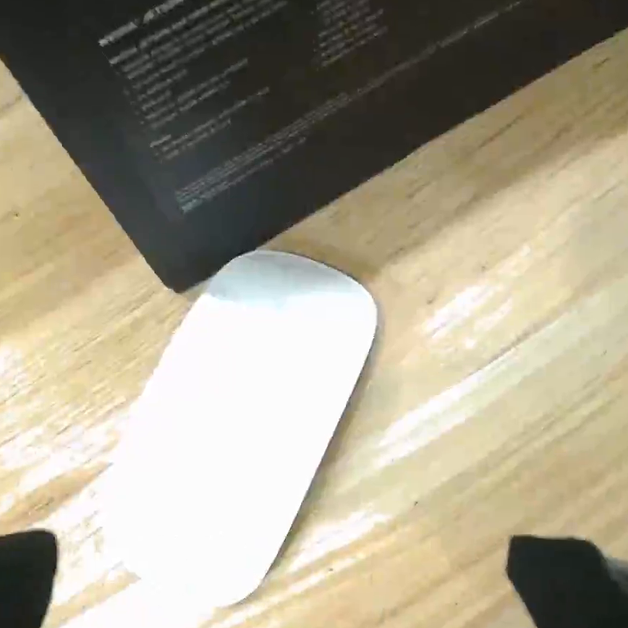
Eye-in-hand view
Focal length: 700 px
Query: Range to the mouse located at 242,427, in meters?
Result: Looking through the camera, the mouse located at 242,427 is about 0.207 m away.
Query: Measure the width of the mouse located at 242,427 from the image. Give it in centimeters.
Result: Side to side, the width of the mouse located at 242,427 is about 5.9 cm.
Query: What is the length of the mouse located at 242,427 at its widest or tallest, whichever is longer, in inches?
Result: Measured end to end, the mouse located at 242,427 is approximately 4.4 in.
